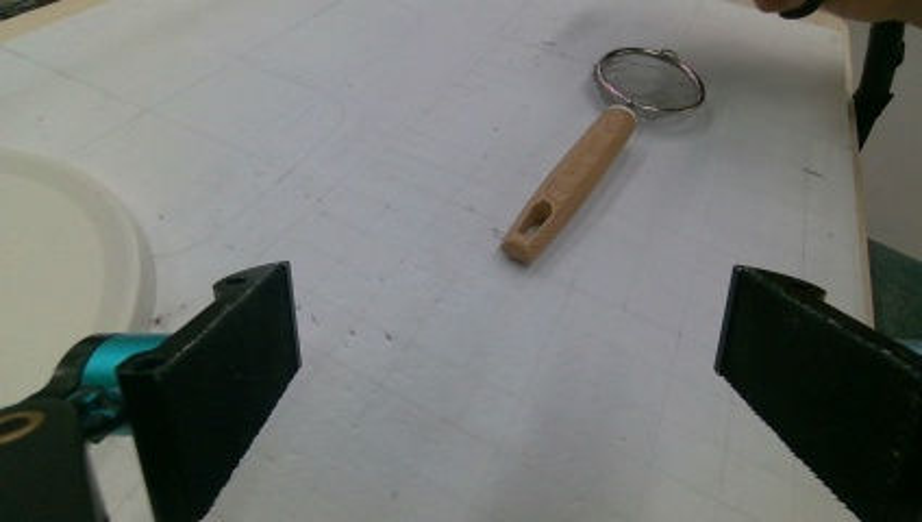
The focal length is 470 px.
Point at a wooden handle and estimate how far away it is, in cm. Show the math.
Pixel: (568, 185)
Endpoints: (552, 170), (586, 197)
Size in pixels = √((586 − 552)² + (197 − 170)²) = 43 px
True size ≈ 2.1 cm
Depth = focal length × true size ÷ size in pixels = 470 × 2.1 ÷ 43 = 23.0 cm
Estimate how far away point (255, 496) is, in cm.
14.6
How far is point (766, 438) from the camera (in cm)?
17.3
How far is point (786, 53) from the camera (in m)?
0.387
